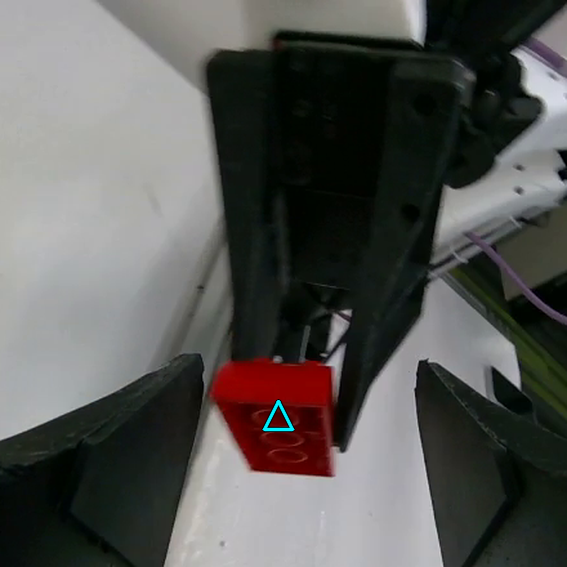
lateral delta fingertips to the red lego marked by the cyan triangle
0.8 centimetres left

